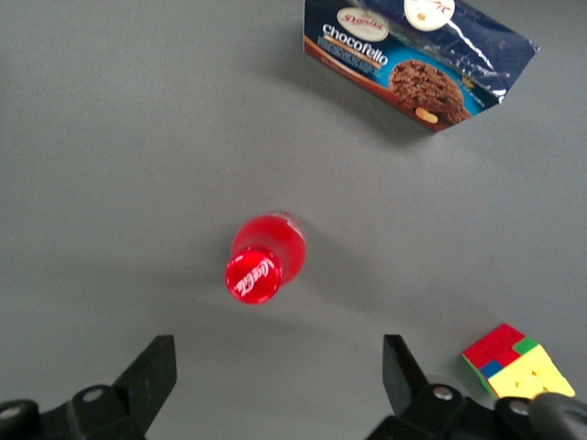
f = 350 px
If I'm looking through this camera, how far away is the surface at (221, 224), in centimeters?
Depth: 35.9 centimeters.
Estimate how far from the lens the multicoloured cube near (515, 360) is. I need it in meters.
Somewhere near 0.311 meters.
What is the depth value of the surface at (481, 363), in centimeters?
That's 33.4 centimeters.
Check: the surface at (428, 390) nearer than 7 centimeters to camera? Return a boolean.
false
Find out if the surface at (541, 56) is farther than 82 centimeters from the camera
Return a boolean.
false
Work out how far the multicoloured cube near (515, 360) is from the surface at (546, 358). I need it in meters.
It's about 0.026 meters.
